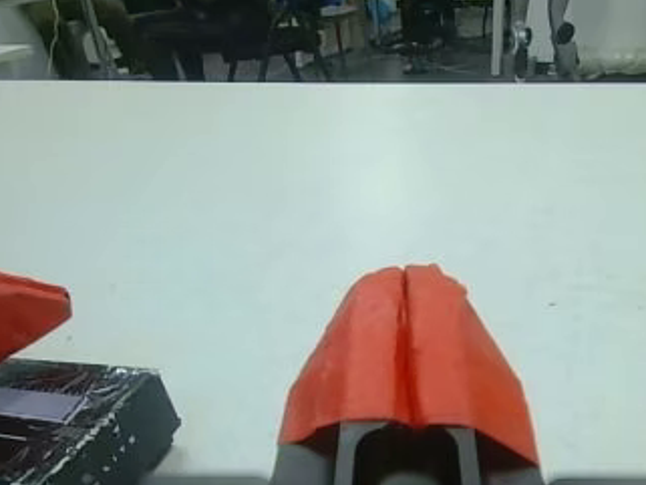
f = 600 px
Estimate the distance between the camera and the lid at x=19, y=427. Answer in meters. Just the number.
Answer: 0.191
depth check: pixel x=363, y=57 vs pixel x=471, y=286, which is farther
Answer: pixel x=363, y=57
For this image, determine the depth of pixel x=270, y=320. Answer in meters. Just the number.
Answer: 0.281
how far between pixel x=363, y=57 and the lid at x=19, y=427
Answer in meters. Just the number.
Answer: 3.273
